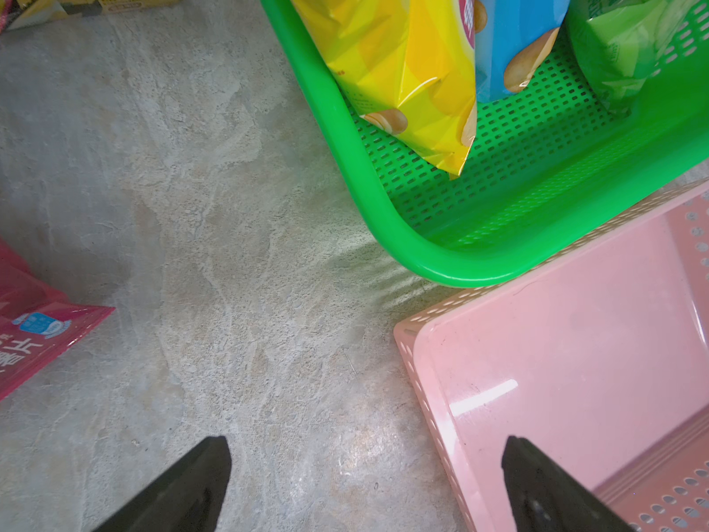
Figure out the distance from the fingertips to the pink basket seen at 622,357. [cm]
Estimated at 30.7 cm.
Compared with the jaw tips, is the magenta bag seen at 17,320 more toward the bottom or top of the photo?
The magenta bag seen at 17,320 is closer to the top edge than the jaw tips.
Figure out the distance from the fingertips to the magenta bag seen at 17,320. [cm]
Estimated at 17.9 cm.
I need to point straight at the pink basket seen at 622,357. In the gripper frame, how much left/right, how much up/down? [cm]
The gripper should go 24.2 cm right and 10.4 cm down.
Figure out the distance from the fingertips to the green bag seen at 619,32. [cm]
Estimated at 28.7 cm.
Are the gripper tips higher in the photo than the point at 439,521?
Yes.
